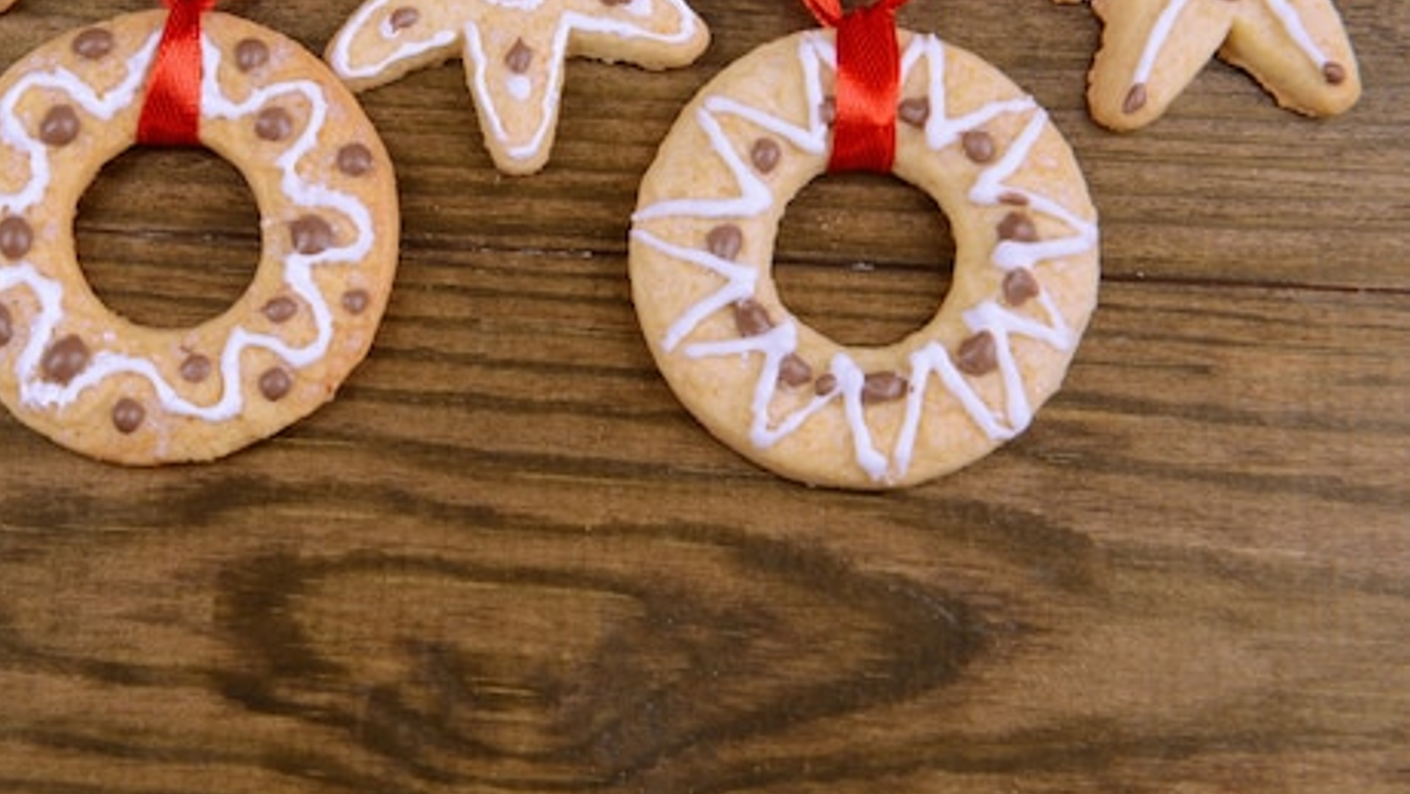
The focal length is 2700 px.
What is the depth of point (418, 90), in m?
0.42
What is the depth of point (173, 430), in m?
0.40
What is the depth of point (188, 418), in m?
0.40
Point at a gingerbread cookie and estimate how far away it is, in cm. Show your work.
Location: (823, 375)
Edges: (632, 259), (1092, 277)
Size in the image = sqrt((1092 - 632)^2 + (277 - 259)^2) = 460 px
True size: about 6.9 cm
Distance = focal length * true size / size in the image = 2700 * 6.9 / 460 = 40.5 cm
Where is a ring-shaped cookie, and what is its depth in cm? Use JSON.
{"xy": [102, 344], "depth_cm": 40.5}
